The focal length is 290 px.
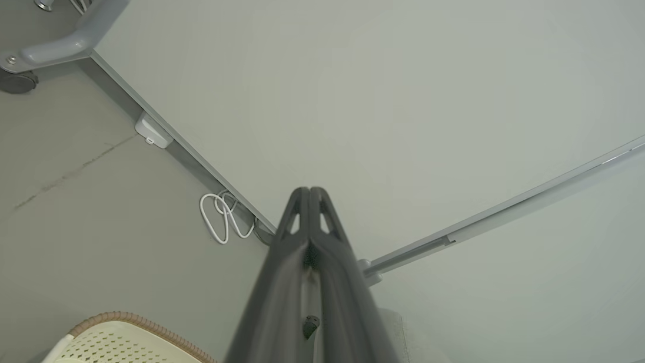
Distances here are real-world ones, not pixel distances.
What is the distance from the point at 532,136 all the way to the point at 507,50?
0.754 feet

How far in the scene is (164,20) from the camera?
0.601 meters

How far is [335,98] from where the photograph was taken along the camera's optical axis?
67.6 centimetres

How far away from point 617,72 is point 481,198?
0.406m

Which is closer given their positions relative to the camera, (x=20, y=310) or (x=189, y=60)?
(x=20, y=310)

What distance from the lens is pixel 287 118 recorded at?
70.8cm

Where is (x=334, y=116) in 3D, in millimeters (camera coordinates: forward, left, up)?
(700, -30, 159)

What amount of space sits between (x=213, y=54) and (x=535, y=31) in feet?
2.254

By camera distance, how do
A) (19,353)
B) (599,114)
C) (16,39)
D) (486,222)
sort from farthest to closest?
1. (486,222)
2. (599,114)
3. (16,39)
4. (19,353)

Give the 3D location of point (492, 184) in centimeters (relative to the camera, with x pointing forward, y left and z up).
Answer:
(78.3, -46.3, -0.8)

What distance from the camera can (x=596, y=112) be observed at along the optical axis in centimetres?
65.9

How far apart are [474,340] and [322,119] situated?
3.611 feet

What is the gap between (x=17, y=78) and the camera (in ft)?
1.620

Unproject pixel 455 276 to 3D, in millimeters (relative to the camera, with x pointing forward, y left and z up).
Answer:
(974, -446, -317)

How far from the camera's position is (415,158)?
0.751 m

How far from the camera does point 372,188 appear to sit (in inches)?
31.79

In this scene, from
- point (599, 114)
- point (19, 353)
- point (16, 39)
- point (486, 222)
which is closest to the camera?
point (19, 353)

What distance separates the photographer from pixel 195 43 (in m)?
0.624

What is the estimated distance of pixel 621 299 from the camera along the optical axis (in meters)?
0.984

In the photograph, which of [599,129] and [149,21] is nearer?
[149,21]

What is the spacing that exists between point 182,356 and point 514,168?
83.8 centimetres

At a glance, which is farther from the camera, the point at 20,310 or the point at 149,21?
the point at 149,21

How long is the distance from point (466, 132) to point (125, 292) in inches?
32.03
